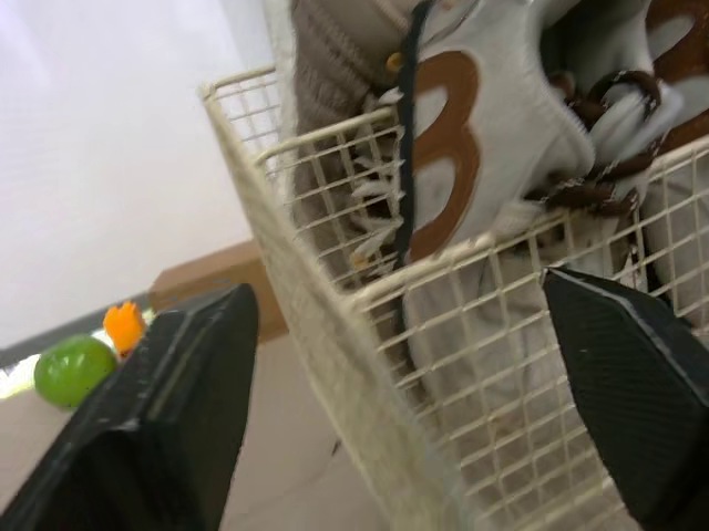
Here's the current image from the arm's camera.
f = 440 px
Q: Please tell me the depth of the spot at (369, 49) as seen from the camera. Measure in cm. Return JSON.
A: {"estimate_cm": 16.3}
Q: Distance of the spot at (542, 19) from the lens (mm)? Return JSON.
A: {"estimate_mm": 111}
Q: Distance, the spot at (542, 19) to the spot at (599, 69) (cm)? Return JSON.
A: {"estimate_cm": 2.7}
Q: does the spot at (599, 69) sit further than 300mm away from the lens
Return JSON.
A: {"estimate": false}
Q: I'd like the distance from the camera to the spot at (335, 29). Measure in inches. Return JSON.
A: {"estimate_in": 6.3}
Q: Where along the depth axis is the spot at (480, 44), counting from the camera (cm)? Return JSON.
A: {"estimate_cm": 11.9}
